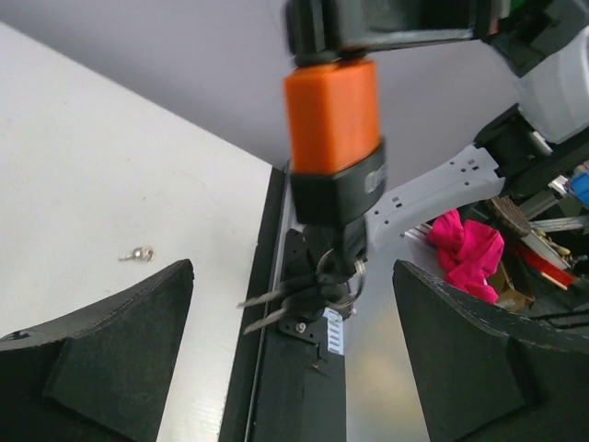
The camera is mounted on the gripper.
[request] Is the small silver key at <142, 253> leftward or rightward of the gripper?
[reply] That's left.
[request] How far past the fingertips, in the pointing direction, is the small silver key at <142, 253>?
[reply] About 0.181 m.
